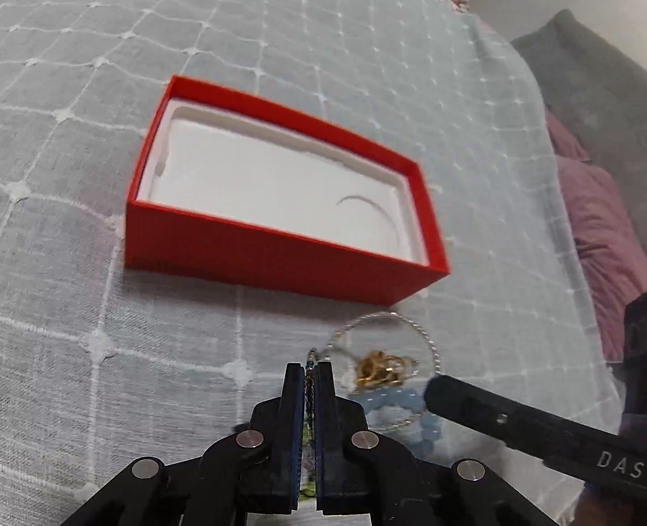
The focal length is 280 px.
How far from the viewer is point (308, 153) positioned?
0.205 meters

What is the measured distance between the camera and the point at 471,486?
57 millimetres

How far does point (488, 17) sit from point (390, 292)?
2117 millimetres

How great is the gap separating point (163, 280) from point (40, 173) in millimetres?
105

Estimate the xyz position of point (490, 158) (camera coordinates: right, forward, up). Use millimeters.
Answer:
(302, 529, 192)

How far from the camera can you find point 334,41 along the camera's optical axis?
461mm

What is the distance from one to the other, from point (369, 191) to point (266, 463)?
0.610ft

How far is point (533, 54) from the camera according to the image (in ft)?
3.459

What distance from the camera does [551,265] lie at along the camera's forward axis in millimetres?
459

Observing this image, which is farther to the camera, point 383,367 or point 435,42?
point 435,42

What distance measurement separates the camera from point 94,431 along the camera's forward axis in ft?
0.346

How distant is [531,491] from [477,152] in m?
0.502

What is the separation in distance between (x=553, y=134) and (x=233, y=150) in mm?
1112

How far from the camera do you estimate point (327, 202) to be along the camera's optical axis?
19.6cm

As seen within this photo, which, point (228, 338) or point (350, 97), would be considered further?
point (350, 97)

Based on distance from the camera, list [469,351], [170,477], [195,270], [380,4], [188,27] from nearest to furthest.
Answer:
[170,477], [195,270], [469,351], [188,27], [380,4]

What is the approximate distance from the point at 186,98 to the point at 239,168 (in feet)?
0.178

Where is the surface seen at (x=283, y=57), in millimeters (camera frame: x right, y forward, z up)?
(-45, 334, 240)

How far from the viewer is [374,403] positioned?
18.8 cm

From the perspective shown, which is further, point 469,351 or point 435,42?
point 435,42

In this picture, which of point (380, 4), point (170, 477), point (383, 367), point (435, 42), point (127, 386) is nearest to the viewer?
point (170, 477)

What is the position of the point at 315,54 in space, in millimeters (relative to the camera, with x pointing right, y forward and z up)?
(-9, 389, 283)

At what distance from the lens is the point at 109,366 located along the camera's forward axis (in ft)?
0.402
